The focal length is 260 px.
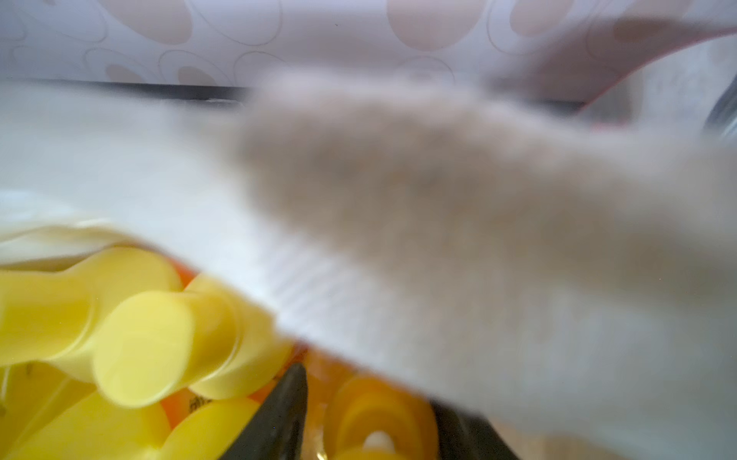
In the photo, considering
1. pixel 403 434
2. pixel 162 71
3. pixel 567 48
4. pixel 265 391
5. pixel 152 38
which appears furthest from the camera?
pixel 162 71

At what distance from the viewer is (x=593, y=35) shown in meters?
0.293

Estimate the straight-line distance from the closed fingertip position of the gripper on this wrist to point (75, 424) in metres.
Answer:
0.110

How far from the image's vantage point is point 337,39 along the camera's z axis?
32.0cm

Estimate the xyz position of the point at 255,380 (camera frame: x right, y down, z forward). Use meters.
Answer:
(-0.044, 0.056, 0.101)

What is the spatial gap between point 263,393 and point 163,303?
0.066 metres

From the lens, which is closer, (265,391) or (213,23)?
(265,391)

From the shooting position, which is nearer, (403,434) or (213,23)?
(403,434)

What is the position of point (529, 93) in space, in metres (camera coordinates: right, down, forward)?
(0.236, -0.183, 0.373)

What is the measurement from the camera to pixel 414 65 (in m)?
0.346

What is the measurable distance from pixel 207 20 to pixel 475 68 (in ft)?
1.112

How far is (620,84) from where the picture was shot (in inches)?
7.55

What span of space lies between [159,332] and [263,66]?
1.286ft

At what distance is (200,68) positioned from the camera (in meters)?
0.372

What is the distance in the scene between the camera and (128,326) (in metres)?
0.070

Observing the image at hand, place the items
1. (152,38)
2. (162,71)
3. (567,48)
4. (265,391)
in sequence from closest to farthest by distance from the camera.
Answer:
(265,391) → (567,48) → (152,38) → (162,71)

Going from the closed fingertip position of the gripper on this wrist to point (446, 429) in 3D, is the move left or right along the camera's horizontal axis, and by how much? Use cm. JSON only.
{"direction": "right", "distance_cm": 2.3}

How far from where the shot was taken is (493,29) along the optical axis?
0.972ft

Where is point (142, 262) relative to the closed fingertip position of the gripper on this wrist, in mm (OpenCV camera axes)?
(-97, -37, 15)

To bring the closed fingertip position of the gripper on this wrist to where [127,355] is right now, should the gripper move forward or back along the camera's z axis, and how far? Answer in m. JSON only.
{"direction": "back", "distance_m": 0.027}

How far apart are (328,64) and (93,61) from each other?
34.3cm

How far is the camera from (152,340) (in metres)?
0.068

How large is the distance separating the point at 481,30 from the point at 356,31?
0.479ft

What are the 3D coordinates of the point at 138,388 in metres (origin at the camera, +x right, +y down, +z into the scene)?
(-0.059, 0.039, 0.067)

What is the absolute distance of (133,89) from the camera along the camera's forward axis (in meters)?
0.395

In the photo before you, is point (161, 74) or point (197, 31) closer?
point (197, 31)
